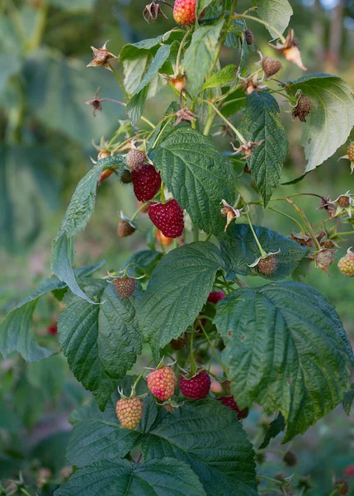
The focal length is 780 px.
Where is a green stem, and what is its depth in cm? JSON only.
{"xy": [213, 349], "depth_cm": 45.7}
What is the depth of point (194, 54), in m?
0.382
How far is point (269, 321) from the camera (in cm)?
39.5
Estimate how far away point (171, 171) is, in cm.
40.3
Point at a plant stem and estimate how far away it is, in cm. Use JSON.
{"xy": [261, 22], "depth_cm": 40.8}
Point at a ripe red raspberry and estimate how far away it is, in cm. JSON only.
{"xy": [167, 217], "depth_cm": 43.2}
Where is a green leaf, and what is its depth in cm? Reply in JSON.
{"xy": [99, 337], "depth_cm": 44.0}
